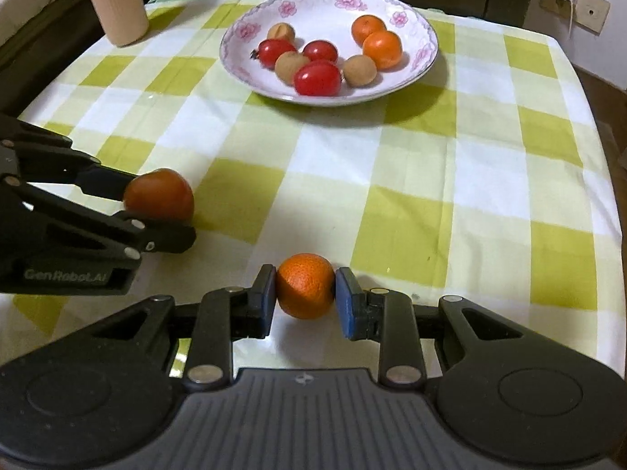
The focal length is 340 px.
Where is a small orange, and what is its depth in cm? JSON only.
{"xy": [304, 281], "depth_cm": 13.4}
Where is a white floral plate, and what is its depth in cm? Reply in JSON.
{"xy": [319, 14], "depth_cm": 31.3}
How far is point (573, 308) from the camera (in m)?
0.150
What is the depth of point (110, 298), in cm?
18.5
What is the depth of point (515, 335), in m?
0.066
